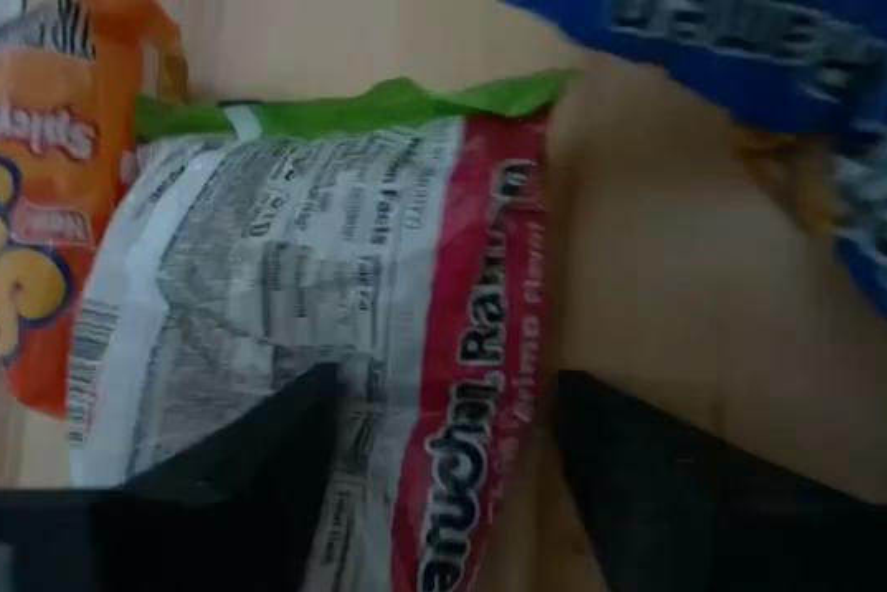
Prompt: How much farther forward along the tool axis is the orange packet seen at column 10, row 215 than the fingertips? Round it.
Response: Around 0.03 m.

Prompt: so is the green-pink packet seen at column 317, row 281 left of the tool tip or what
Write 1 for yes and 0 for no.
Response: 1

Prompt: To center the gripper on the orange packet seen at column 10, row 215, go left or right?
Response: Left.

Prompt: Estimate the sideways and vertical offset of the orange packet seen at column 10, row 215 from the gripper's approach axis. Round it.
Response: Left 0.11 m and up 0.03 m.

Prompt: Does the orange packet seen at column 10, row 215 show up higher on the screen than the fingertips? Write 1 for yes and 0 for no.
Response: 1.

